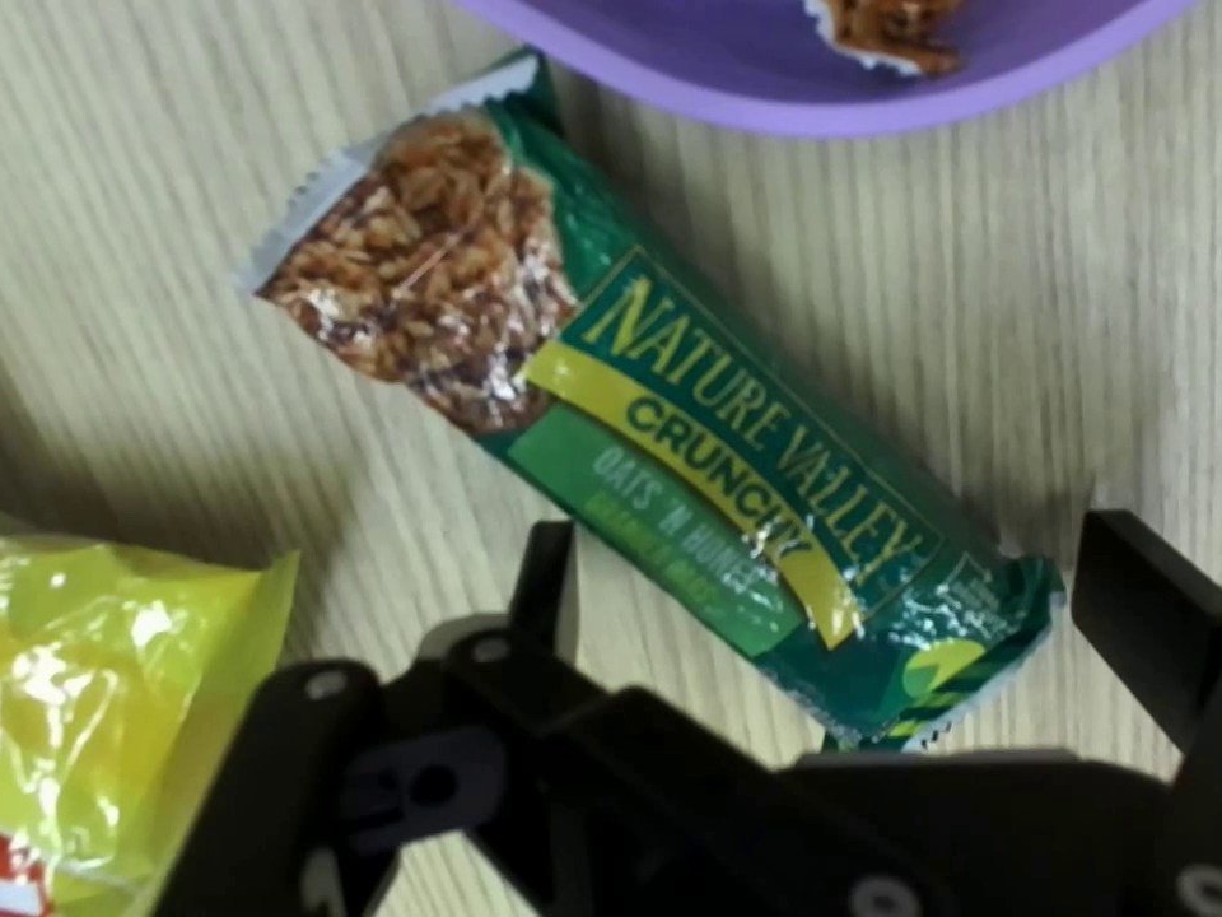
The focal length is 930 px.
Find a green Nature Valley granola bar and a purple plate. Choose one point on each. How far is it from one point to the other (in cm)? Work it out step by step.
Green Nature Valley granola bar: at (460, 259), depth: about 12.8 cm
Purple plate: at (726, 61), depth: about 11.5 cm
Offset in the image plane: about 4.2 cm
Depth offset = 12.8 - 11.5 = 1.3 cm
Total distance = sqrt(offset in the image plane^2 + depth offset^2) = sqrt(4.2^2 + 1.3^2) = 4.4 cm
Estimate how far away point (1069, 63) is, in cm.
10.6
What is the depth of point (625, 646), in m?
0.180
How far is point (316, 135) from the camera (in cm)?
14.3
